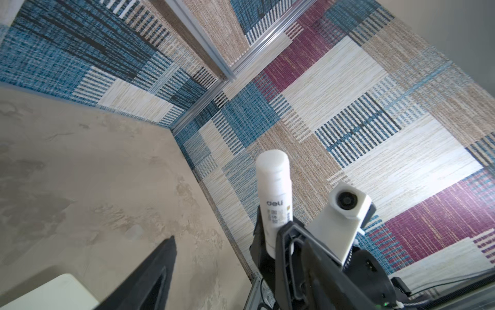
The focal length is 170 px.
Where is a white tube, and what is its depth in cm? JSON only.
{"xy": [272, 162], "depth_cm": 11.7}
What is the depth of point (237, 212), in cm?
75.4
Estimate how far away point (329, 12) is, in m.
0.671
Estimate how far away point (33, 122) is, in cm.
36.7
